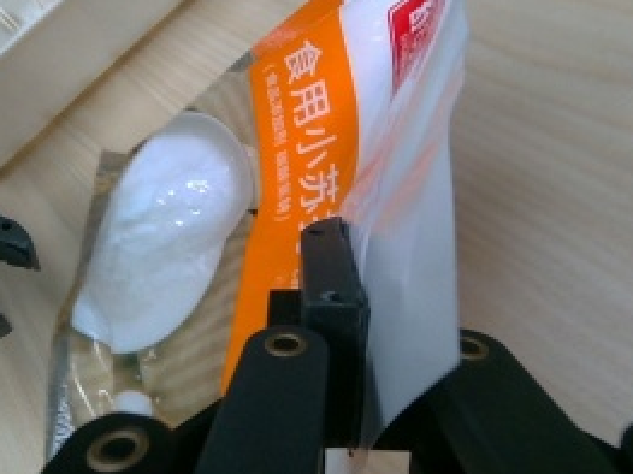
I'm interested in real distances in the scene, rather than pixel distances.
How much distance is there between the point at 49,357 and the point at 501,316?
0.175 m

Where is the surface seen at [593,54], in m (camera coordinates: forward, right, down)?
(0.197, 0.103, -0.068)

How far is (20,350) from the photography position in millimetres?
218

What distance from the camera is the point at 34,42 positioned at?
246 mm

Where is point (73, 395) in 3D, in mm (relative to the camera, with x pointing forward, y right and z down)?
(198, -93, 61)

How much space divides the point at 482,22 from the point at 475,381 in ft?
0.641

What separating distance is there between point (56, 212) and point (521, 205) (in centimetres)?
21.0

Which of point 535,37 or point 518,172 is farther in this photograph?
point 535,37

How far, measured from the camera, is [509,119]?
0.195 metres

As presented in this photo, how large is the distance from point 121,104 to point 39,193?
0.063 m

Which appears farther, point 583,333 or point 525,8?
point 525,8

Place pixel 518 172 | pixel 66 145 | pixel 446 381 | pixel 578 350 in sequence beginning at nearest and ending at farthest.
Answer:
pixel 446 381 < pixel 578 350 < pixel 518 172 < pixel 66 145

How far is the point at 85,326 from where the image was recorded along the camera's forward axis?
0.677 feet

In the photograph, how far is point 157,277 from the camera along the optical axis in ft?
0.650

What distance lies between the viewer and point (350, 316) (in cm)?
7.8

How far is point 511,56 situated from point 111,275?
182 millimetres

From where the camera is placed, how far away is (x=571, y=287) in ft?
0.528

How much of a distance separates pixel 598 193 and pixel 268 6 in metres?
0.191

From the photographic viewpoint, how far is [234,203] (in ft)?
0.616

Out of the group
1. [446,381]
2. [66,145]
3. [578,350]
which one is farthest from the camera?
[66,145]

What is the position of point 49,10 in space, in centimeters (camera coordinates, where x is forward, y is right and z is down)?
(24.3, -12.9, -10.9)

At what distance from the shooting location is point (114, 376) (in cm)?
19.4

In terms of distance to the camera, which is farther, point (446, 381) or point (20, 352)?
point (20, 352)
